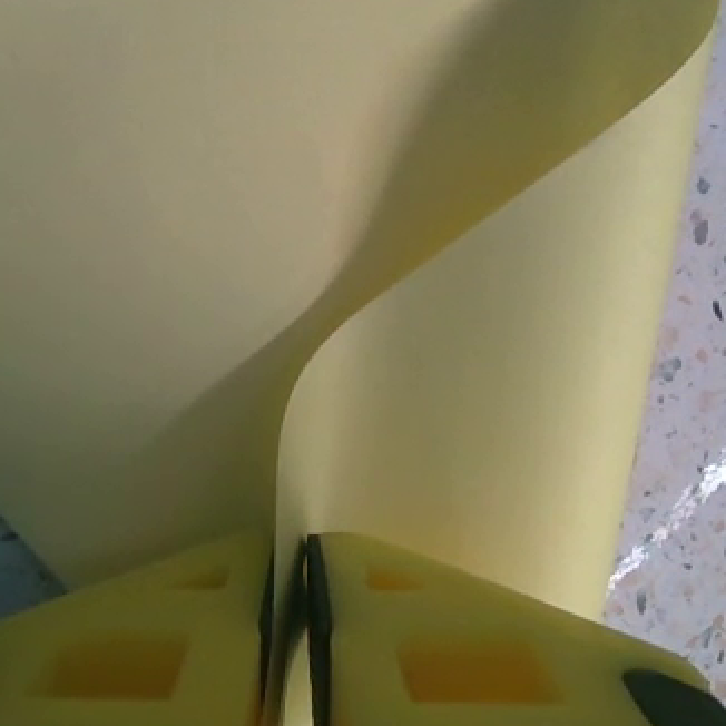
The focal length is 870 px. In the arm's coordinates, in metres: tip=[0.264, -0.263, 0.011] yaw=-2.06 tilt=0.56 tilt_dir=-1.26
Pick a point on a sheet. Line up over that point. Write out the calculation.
Sheet: at (132, 123)
Spot straight below the gripper: (296, 573)
Gap right in the picture ≈ -0.016 m
Gap up in the picture ≈ 0.048 m
Picture right, in the arm's axes = (cos(yaw), sin(yaw)) = (cos(-2.06), sin(-2.06)) = (-0.470, -0.883)
Picture up, in the arm's axes = (-sin(yaw), cos(yaw)) = (0.883, -0.470)
Move = gap right · picture right + gap up · picture up = -0.016 · (-0.470, -0.883) + 0.048 · (0.883, -0.470) = (0.050, -0.008) m
Target = tip + move = (0.264, -0.263) + (0.050, -0.008) = (0.314, -0.271) m
Distance to move = √(0.050² + (-0.008)²) = 0.051 m
Lined up before moving (within 0.02 m)? 0.051 ≥ 0.02, so no
